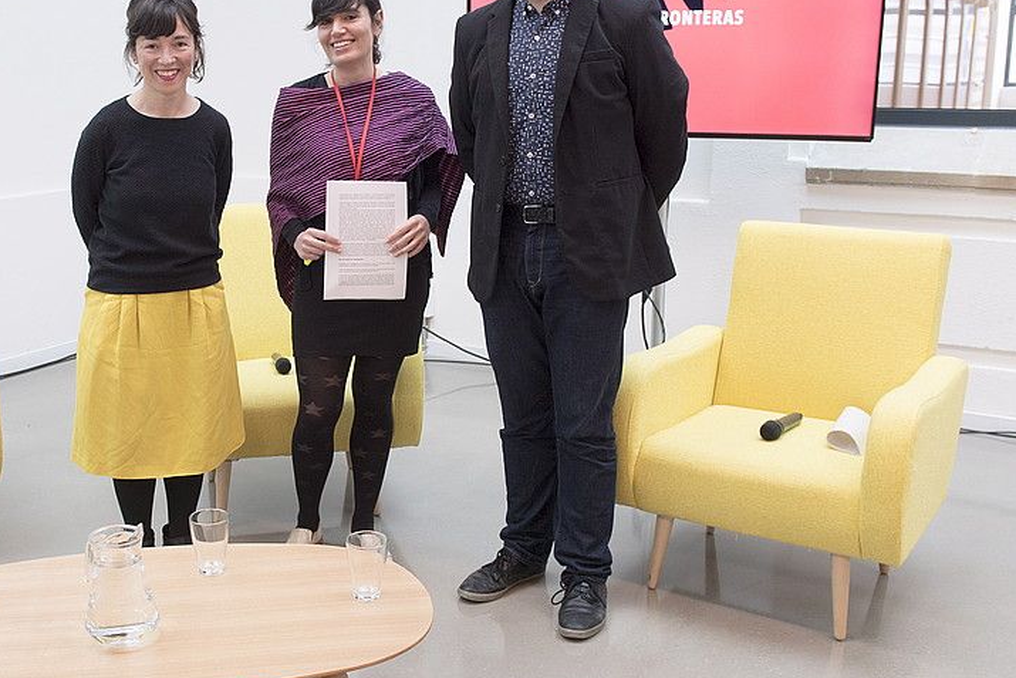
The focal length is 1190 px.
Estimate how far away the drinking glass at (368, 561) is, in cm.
230.3
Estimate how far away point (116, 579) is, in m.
2.12
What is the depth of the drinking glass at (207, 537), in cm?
240.8
